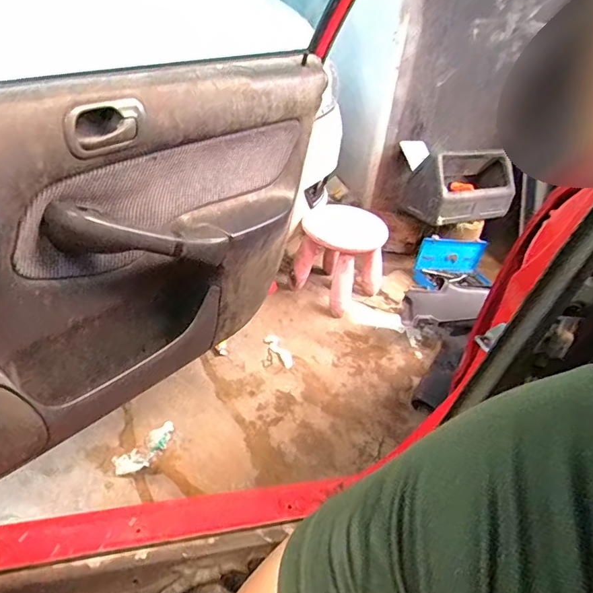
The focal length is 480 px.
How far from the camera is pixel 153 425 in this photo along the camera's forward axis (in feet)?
3.940

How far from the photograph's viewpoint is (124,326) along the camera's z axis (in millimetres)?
851

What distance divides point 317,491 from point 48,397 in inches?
18.86

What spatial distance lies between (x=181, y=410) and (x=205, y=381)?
125 millimetres

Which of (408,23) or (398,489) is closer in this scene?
(398,489)

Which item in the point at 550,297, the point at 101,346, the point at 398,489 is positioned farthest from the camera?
the point at 101,346

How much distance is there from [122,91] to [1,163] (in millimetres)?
194

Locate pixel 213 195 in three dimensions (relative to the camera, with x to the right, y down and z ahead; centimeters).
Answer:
(-15.3, -18.5, 87.3)

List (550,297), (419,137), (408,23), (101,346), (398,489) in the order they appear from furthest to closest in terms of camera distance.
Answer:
(419,137), (408,23), (101,346), (550,297), (398,489)

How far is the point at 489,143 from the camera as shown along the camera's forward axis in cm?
219.8

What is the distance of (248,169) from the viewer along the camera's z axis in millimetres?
908

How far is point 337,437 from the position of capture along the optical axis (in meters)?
1.257

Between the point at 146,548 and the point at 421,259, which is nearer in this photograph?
the point at 146,548

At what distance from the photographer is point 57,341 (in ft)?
2.472

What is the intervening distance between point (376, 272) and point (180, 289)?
104.0 cm

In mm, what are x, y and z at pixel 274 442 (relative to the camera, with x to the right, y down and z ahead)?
(-57, 376, 1230)

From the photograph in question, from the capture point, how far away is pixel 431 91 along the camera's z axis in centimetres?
190.6

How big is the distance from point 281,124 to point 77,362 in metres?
0.567

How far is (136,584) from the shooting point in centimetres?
68.8

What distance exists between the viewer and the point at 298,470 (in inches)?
45.83

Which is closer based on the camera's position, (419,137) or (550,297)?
(550,297)

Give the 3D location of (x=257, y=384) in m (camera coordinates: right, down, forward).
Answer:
(-0.112, 0.252, 1.373)

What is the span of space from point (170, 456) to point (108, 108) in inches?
32.09
